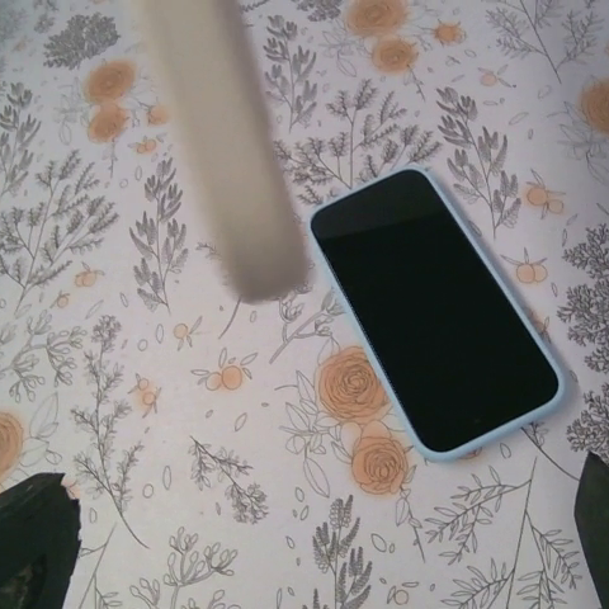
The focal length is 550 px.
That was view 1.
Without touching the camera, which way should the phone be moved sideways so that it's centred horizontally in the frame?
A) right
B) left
B
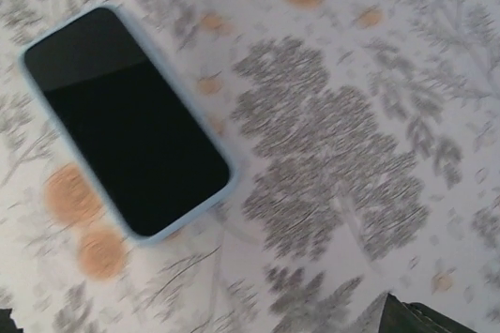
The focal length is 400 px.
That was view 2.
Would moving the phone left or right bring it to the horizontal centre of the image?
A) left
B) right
B
